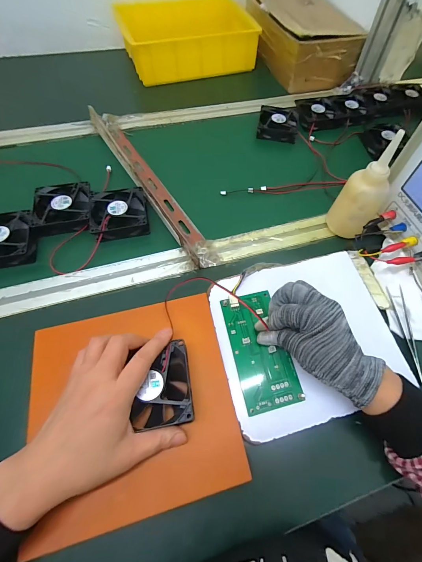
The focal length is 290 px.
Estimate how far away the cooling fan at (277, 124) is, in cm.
58.5
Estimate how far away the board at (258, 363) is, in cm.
33.8
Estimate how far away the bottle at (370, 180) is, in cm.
39.5
